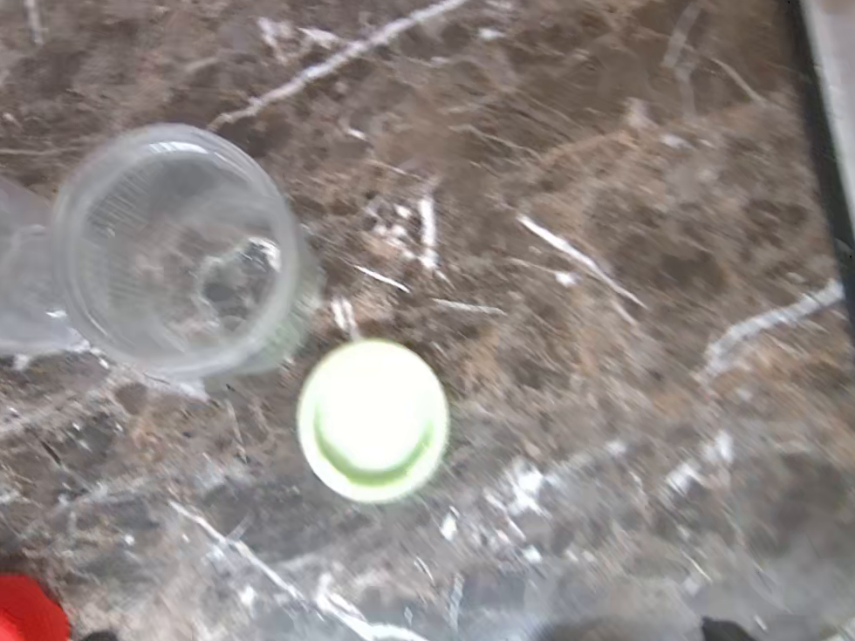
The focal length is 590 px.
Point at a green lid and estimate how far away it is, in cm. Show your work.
Location: (371, 402)
Opposite edges: (297, 421), (448, 421)
Apparent size = 448 − 297 = 151 px
Real size ≈ 7.9 cm
Distance from the camera = focal length × real size ÷ apparent size = 590 × 7.9 ÷ 151 = 30.9 cm
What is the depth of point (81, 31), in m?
0.33
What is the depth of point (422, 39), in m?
0.34
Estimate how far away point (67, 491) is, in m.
0.31
